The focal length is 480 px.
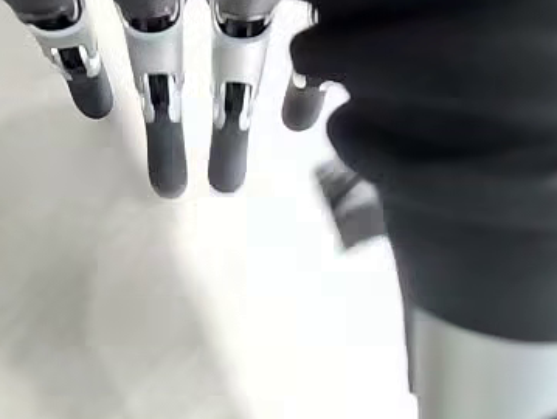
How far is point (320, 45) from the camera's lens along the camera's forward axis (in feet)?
0.217

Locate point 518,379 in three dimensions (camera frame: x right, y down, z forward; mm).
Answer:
(36, 26, 80)

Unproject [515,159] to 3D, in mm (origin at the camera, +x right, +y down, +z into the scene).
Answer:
(27, -6, 60)

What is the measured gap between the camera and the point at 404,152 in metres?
0.067

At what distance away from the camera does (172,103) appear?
13.1 cm

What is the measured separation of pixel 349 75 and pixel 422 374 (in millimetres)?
59

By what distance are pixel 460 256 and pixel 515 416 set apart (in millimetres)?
33

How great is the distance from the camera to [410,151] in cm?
6.6

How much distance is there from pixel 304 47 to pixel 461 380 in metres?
0.060

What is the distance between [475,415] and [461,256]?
0.034 meters

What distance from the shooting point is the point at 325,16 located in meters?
0.063

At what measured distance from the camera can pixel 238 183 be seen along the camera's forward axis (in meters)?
0.156

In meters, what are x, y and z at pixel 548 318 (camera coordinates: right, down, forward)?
(0.036, 0.015, 0.071)

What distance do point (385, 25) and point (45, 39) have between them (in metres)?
0.081

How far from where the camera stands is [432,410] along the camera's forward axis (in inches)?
3.77

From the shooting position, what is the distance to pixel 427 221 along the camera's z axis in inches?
2.76

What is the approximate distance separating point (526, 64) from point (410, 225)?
0.090ft

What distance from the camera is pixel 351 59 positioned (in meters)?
0.063
